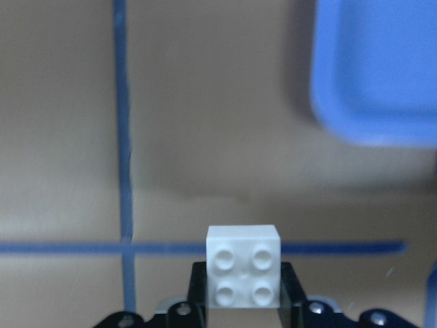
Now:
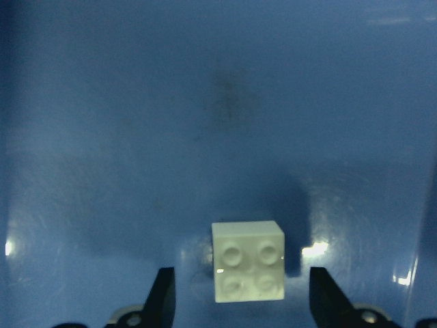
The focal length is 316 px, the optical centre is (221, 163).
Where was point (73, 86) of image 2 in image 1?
out of view
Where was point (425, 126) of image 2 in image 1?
out of view
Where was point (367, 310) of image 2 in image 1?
on the gripper
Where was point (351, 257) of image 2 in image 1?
out of view
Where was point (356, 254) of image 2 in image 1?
out of view
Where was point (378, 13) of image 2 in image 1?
out of view
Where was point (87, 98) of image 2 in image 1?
out of view
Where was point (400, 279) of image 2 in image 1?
out of view
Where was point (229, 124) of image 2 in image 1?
out of view
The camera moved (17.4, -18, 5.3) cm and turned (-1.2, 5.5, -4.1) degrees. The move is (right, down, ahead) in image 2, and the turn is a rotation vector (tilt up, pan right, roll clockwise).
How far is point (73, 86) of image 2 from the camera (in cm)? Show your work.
In image 1: out of view, so can't triangulate
Estimated depth ~ 16.1 cm
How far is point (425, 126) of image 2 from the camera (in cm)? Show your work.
In image 1: out of view, so can't triangulate
Estimated depth ~ 17.1 cm
